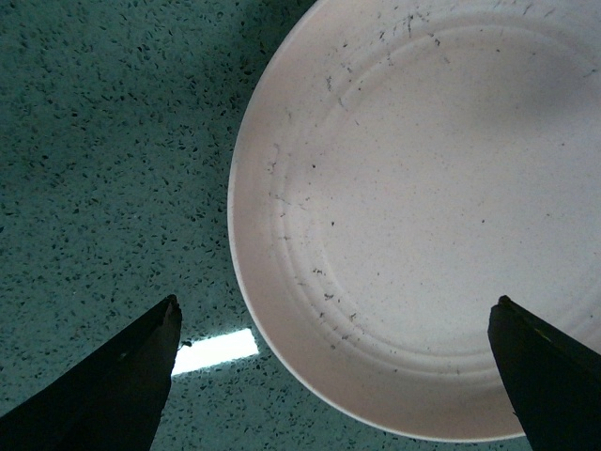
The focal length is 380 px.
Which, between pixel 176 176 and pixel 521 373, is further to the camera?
pixel 176 176

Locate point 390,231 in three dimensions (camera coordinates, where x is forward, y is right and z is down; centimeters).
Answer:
(18.0, 4.3, 0.0)

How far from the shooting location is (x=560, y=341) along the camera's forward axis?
3.14 inches

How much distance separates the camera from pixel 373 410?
172mm

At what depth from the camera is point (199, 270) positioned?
0.185m

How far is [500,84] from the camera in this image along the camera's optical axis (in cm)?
16.8

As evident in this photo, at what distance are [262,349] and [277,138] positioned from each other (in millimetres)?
106

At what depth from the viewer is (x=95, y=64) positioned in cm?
16.4

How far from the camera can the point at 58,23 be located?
0.526ft

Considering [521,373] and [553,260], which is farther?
[553,260]

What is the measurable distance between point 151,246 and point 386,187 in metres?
0.116

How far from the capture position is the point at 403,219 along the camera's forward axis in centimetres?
17.8

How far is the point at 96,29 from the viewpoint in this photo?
0.529 feet

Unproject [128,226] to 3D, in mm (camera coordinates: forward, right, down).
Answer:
(179, -82, -2)

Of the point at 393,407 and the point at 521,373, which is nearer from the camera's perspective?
the point at 521,373

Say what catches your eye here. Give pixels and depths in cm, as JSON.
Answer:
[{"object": "pink plate", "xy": [432, 216], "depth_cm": 17.8}]

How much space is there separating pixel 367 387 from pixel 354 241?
7.0cm

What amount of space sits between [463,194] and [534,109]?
0.049 m
